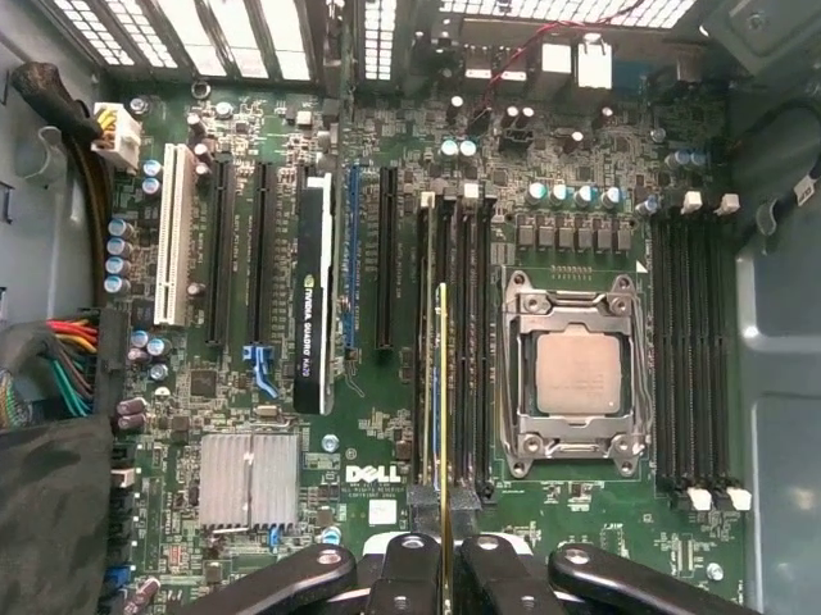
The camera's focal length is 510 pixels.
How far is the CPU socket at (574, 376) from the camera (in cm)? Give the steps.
Actual span ≈ 8.3 cm
Opposite edges: (573, 291), (575, 458)
Apparent span = sqrt((575 - 573)^2 + (458 - 291)^2) = 167 px
Depth = focal length * actual span / apparent span = 510 * 8.3 / 167 = 25.3 cm
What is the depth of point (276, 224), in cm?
25.2
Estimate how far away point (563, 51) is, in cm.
24.3
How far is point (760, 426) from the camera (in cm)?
25.4
